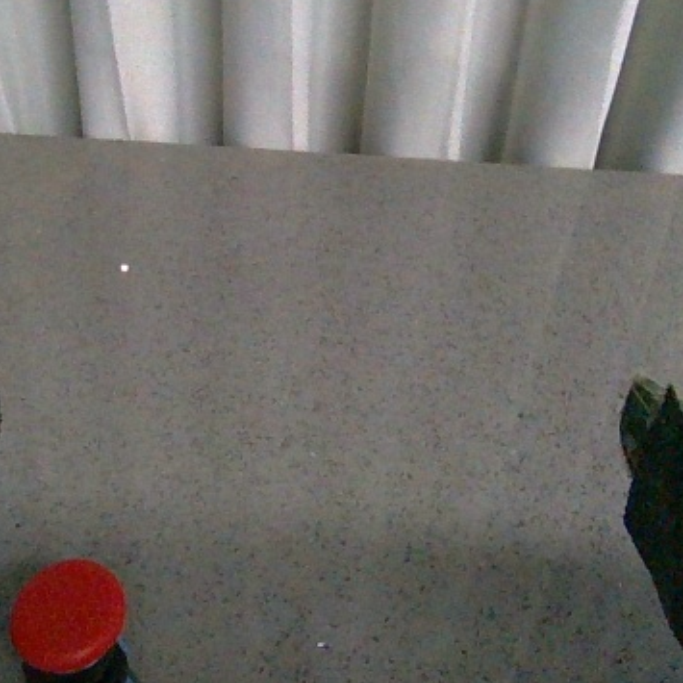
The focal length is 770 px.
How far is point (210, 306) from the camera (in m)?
0.518
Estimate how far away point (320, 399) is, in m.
0.440
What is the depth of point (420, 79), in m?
0.661
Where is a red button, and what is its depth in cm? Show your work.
Pixel: (68, 618)
Opposite edges: (8, 633), (125, 620)
Size in the image = sqrt((125 - 8)^2 + (633 - 620)^2) = 118 px
True size: about 3.8 cm
Distance = focal length * true size / size in the image = 770 * 3.8 / 118 = 24.8 cm
